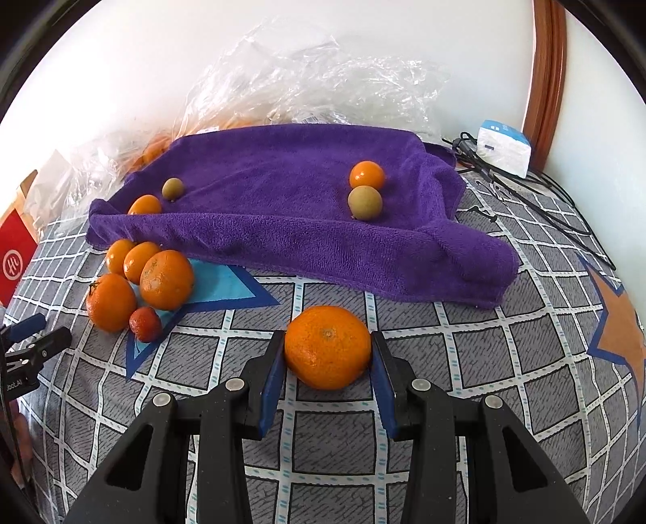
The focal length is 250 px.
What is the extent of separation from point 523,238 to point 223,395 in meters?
0.251

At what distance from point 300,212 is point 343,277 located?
77mm

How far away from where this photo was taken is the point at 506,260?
11.7cm

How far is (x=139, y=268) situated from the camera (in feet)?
0.465

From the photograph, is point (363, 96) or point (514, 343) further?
point (363, 96)

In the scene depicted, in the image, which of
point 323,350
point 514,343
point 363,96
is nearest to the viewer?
point 323,350

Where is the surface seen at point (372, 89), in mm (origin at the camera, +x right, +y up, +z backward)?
(68, 280, -295)

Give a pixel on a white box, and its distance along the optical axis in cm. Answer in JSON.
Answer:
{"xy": [502, 147], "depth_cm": 26.3}

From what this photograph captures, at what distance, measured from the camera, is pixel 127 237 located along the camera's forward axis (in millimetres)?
173

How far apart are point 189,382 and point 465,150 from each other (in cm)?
39.5

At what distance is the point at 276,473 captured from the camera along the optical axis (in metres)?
0.083

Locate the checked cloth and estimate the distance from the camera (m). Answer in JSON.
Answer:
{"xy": [444, 362], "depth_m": 0.116}

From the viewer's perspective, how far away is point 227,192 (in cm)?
22.5

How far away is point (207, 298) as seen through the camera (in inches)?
5.93

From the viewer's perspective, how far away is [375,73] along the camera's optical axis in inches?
10.53

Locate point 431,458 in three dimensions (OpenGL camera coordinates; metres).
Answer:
(0.024, -0.043, -0.043)

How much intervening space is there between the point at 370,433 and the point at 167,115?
60.0 cm

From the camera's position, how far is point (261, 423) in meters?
0.060

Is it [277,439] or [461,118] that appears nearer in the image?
[277,439]
